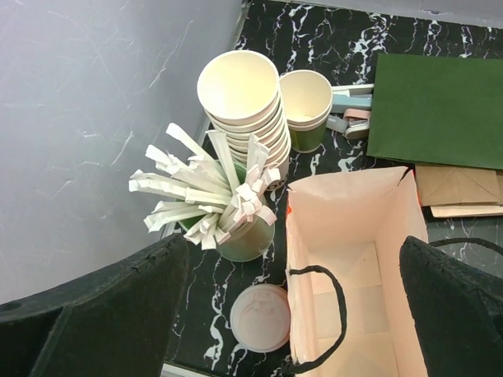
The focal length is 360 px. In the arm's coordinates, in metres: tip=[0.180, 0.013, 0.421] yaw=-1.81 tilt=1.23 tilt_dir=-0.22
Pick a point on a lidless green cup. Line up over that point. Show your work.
Lidless green cup: at (305, 86)
Where the gripper would land: (310, 306)
Error right in the image: about -0.002 m
Error up in the image: about 0.296 m
Image right, in the arm's axes = (cos(yaw), sin(yaw)) = (cos(-1.81), sin(-1.81)) = (-0.237, -0.972)
Image up, in the arm's axes = (-sin(yaw), cos(yaw)) = (0.972, -0.237)
Move = error right * image right + error up * image up = -0.002 * (-0.237, -0.972) + 0.296 * (0.972, -0.237) = (0.288, -0.068) m
New position = tip + move = (0.180, 0.013) + (0.288, -0.068) = (0.468, -0.055) m
Length of the move = sqrt(0.288^2 + (-0.068)^2) = 0.296 m
Lined up before moving (within 0.02 m)? 0.296 >= 0.02, so no
